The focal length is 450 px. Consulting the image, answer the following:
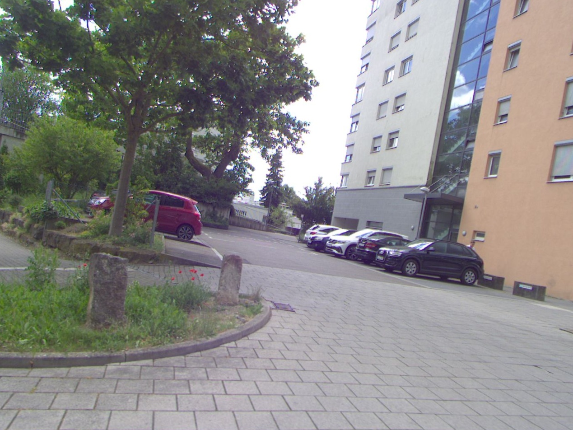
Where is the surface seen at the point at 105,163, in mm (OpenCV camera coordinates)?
(-8299, -2274, 20212)

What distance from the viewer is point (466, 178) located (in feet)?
85.9

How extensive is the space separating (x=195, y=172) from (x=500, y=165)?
2085cm

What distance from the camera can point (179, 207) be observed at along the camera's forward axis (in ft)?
48.9

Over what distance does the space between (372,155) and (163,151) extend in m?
16.8

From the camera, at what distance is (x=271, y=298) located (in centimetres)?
771

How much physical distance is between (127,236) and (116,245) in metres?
1.13

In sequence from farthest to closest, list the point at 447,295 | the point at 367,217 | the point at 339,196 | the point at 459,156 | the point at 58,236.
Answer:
the point at 339,196 → the point at 367,217 → the point at 459,156 → the point at 447,295 → the point at 58,236

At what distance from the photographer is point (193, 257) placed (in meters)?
10.9

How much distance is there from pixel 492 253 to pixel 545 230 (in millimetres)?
3089

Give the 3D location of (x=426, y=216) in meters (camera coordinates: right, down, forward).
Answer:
(8.98, 0.12, 29.03)

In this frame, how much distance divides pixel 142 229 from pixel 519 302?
36.9 feet

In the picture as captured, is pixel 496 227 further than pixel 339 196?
No

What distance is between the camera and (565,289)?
60.0 feet

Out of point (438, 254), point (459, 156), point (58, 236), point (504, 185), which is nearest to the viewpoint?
point (58, 236)

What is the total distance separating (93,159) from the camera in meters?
19.5

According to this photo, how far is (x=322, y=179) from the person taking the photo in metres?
46.8

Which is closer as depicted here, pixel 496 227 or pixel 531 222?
pixel 531 222

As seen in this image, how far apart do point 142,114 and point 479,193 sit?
18.9 metres

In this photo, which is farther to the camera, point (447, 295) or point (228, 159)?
point (228, 159)

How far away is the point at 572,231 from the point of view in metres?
18.5

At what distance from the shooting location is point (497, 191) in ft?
75.3

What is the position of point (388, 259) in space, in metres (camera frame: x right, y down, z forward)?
(3.91, 1.65, 17.18)
